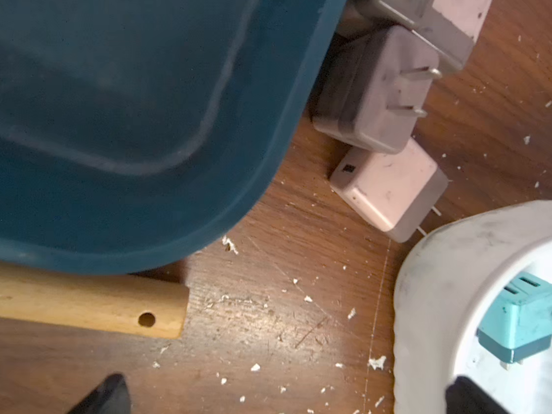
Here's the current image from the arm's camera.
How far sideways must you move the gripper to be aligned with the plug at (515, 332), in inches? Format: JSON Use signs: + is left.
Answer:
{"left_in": -5.8}
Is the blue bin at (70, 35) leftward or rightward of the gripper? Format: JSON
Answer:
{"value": "left"}
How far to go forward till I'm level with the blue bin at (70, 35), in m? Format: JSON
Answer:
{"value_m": 0.073}
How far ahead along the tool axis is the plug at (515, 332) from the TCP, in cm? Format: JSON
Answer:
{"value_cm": 8.5}
